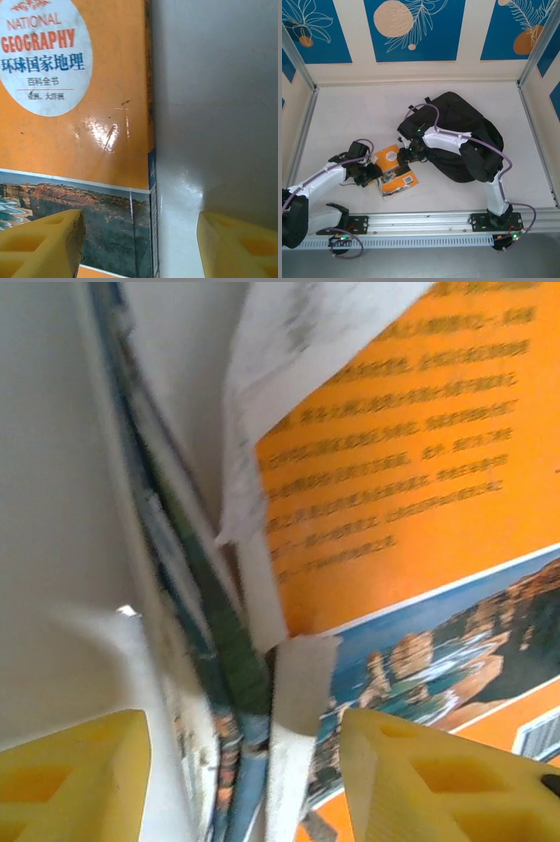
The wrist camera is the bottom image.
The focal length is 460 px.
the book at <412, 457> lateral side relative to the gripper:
Right
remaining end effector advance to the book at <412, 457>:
0.7 inches
